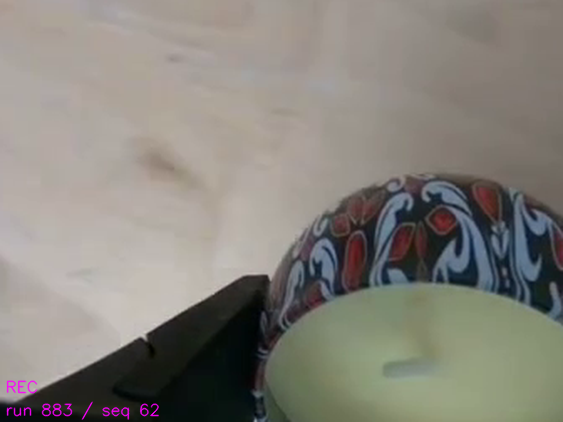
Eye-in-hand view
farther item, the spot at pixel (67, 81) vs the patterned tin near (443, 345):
the spot at pixel (67, 81)
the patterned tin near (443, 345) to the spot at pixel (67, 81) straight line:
14.1cm
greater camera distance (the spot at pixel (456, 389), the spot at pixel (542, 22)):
the spot at pixel (542, 22)
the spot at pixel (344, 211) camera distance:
8.0cm
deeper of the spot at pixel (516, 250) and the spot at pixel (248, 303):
the spot at pixel (248, 303)
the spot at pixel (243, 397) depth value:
8.9cm
